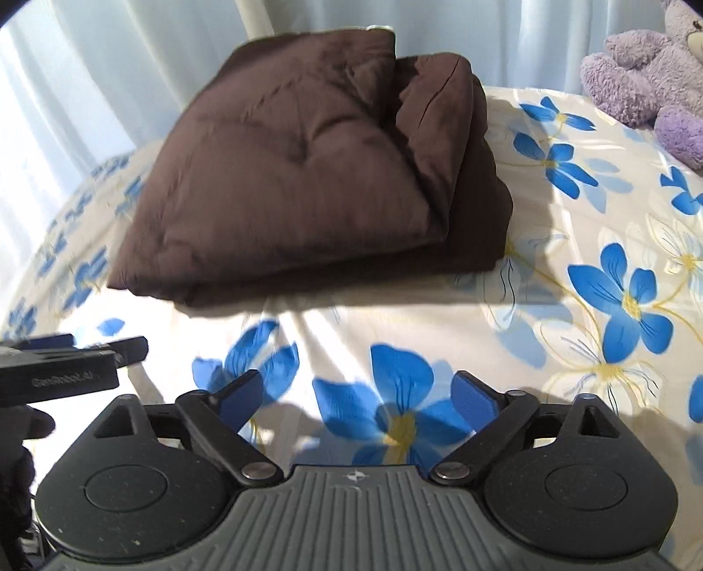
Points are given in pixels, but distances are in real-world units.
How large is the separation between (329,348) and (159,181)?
0.166 m

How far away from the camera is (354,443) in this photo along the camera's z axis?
160mm

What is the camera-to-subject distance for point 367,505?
48mm

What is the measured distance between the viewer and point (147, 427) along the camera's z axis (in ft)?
0.209

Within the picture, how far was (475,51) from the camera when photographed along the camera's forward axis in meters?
0.400

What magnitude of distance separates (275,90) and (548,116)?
11.50 inches

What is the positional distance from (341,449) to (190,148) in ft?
0.677

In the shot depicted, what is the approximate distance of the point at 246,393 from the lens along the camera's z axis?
11.0 centimetres

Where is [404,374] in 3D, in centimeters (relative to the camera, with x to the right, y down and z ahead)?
(2.5, 4.4, 17.5)

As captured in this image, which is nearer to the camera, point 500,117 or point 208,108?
point 208,108

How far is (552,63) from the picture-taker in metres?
0.356

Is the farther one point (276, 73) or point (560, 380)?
point (276, 73)

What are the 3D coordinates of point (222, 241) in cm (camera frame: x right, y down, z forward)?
(-7.1, -2.7, 16.0)

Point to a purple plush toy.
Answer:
(646, 75)

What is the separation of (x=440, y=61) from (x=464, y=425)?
266 millimetres

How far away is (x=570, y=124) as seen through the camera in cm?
26.9

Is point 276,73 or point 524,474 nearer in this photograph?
point 524,474

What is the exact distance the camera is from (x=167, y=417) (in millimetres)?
75
